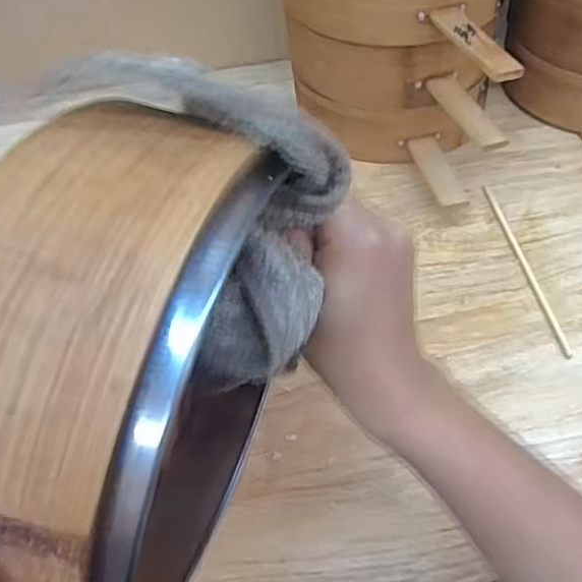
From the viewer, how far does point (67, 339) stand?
16.4cm

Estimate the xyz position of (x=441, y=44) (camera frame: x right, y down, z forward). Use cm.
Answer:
(12.7, -20.6, 51.6)

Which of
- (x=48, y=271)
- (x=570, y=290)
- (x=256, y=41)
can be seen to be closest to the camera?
(x=48, y=271)

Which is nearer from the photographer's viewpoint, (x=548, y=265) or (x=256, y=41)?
(x=548, y=265)

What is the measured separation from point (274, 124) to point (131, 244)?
0.070 m

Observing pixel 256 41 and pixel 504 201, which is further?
pixel 256 41

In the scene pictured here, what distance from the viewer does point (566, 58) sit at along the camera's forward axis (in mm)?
561

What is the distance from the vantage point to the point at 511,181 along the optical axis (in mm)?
575

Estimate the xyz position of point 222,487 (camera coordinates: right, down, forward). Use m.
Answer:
(-0.033, 0.100, 0.326)

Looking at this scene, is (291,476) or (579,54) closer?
(291,476)

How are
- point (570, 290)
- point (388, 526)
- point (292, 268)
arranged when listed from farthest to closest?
point (570, 290) → point (388, 526) → point (292, 268)

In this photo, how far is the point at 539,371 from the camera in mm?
449

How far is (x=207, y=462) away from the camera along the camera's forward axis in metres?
0.330

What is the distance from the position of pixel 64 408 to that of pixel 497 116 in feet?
1.940

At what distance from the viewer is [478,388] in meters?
0.447

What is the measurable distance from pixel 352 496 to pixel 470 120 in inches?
12.09

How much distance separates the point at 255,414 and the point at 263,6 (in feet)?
1.640

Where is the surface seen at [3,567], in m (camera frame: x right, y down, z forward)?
(-0.071, 0.070, 0.169)

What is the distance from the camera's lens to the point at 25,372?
163 mm

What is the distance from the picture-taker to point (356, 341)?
275mm

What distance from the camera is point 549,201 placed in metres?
0.556

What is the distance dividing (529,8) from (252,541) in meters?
0.533

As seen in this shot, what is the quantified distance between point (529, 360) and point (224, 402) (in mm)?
240
